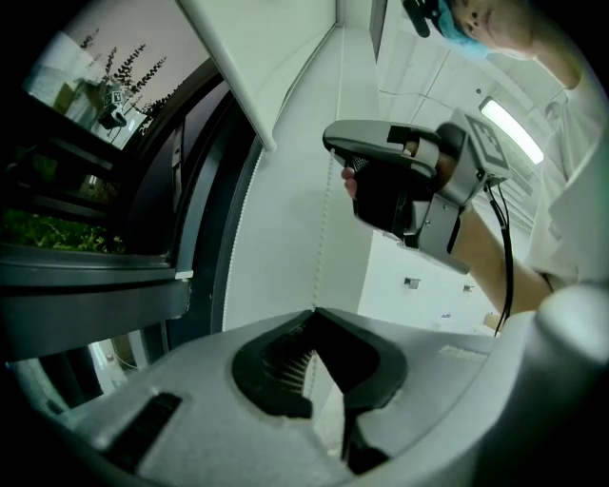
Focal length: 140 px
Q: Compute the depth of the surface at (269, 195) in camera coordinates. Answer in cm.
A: around 23.6 centimetres
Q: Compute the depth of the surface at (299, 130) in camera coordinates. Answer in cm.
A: around 25.7 centimetres
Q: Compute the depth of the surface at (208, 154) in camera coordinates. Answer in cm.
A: around 17.2 centimetres
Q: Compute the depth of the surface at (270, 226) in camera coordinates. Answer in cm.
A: around 22.9 centimetres
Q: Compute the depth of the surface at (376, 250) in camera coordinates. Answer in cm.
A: around 169.5 centimetres
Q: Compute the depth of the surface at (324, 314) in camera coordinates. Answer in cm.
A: around 9.4 centimetres
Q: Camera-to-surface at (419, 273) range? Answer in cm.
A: around 155.7 centimetres
